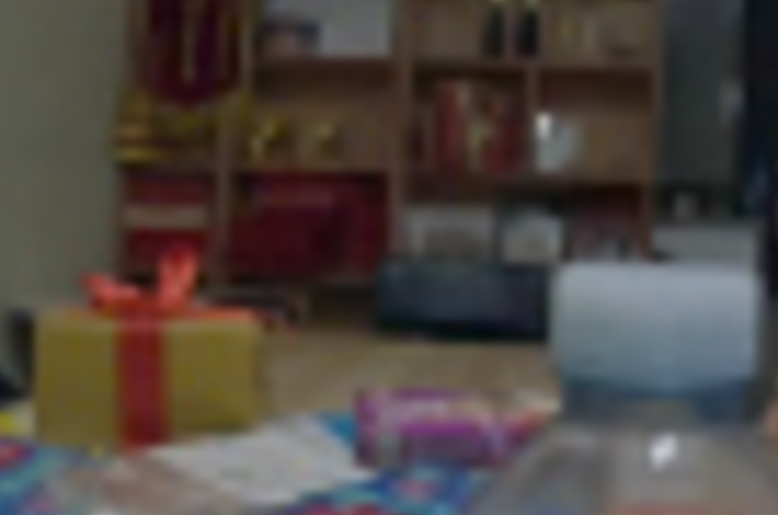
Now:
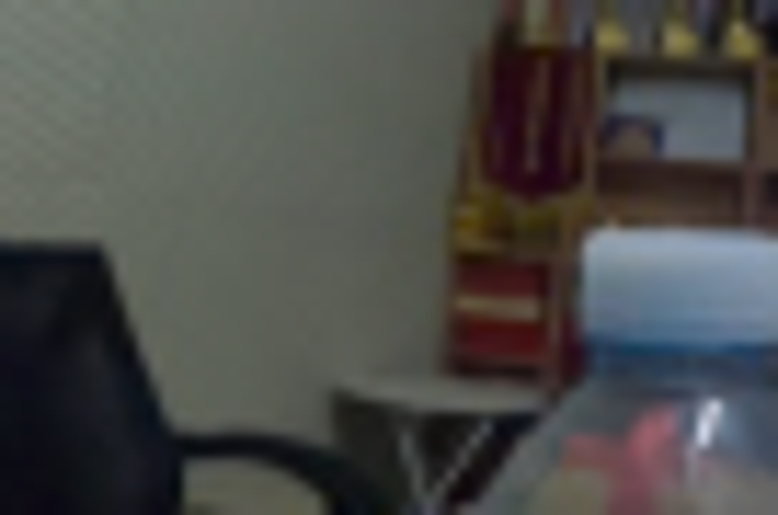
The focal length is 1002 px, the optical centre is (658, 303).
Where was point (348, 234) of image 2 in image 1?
[10, 155]
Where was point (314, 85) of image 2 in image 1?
out of view
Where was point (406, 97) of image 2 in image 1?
[63, 13]
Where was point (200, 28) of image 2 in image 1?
out of view
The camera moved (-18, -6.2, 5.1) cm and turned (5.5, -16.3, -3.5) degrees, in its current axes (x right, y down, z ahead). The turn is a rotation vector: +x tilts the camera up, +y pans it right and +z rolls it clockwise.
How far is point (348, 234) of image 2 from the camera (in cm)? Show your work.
Match in image 1: (10, 155)
Lens distortion: too large to triangulate
Estimated depth ≈ 277.0 cm
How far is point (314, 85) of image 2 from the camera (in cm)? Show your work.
Match in image 1: out of view, so can't triangulate
Estimated depth ≈ 250.4 cm
